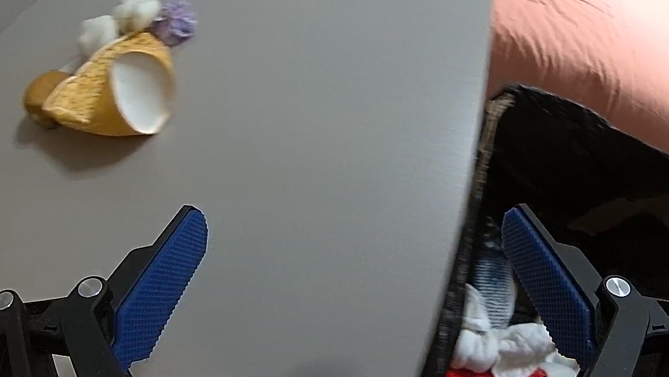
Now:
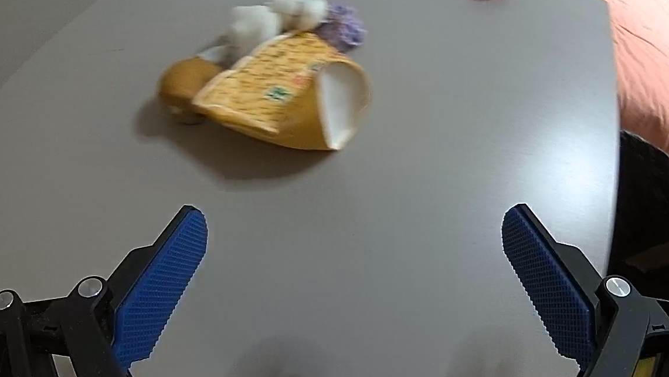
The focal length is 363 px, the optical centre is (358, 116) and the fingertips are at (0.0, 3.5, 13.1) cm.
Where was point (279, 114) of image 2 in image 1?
[95, 106]
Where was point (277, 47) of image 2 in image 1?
[113, 50]
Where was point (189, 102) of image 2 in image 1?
[41, 108]
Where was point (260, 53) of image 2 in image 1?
[98, 57]
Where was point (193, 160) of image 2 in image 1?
[50, 159]
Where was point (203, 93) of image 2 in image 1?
[50, 98]
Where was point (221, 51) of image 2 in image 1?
[77, 62]
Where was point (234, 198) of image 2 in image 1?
[74, 187]
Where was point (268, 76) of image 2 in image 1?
[101, 76]
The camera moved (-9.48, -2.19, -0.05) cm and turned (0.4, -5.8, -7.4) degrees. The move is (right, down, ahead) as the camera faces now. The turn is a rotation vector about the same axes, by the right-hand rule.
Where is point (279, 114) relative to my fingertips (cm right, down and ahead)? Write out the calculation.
Match in image 1: (95, 106)
Lens distortion: too large to triangulate
Depth by eye ≈ 19.0 cm
Right of the camera = (x − centre x) × depth / focal length = (279 − 358) × 19.0 / 363 = -4.1 cm
Down from the camera = (y − centre y) × depth / focal length = (114 − 116) × 19.0 / 363 = -0.1 cm
From the fingertips = (right, down, depth) − fingertips = (-4.1, -0.1, 19.0) − (0.0, 3.5, 13.1) = (-4.1, -3.6, 5.9) cm
Between the fingers? no
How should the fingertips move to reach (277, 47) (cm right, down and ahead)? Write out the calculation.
Match in image 1: (113, 50)
Lens distortion: too large to triangulate
Depth by eye ≈ 23.5 cm
Right of the camera ≈ -5.4 cm
Down from the camera ≈ -4.6 cm
From the fingertips = (right, down, depth) − fingertips = (-5.4, -4.6, 23.5) − (0.0, 3.5, 13.1) = (-5.4, -8.1, 10.4) cm
Between the fingers? no
